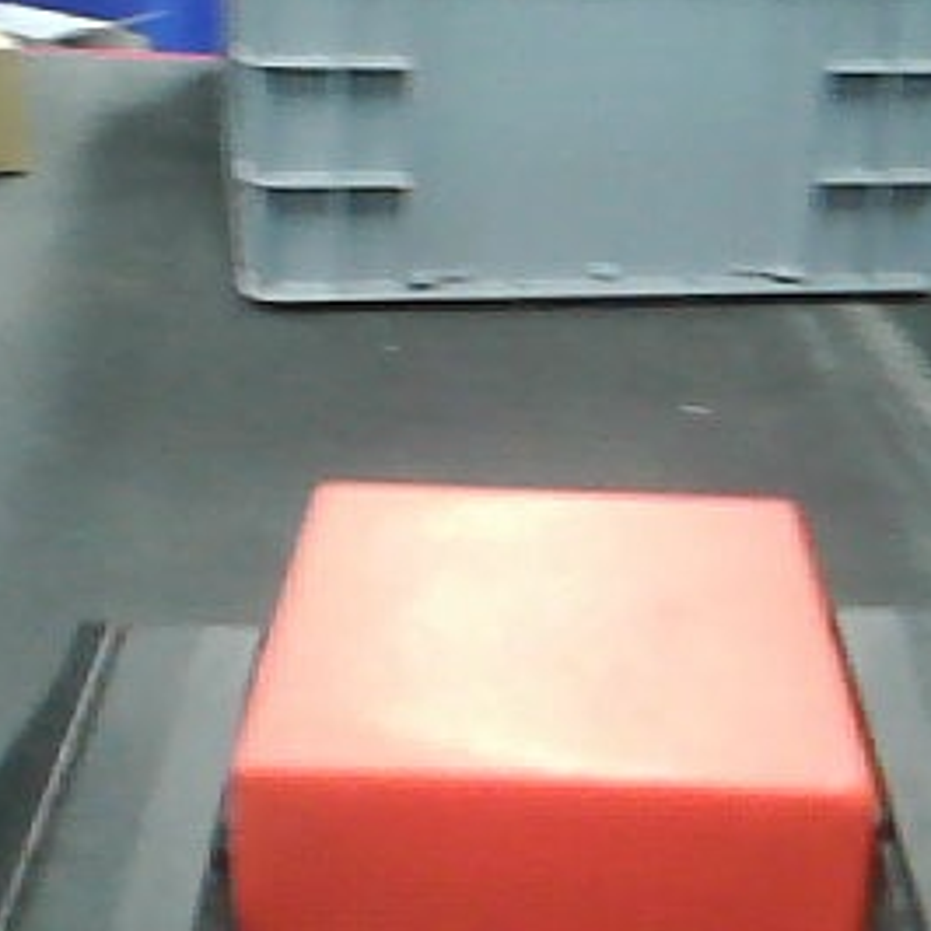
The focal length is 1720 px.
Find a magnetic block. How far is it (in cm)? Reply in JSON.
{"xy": [551, 789], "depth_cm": 9.2}
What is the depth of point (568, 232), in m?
0.901
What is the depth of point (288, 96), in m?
0.857
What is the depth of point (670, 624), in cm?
10.6
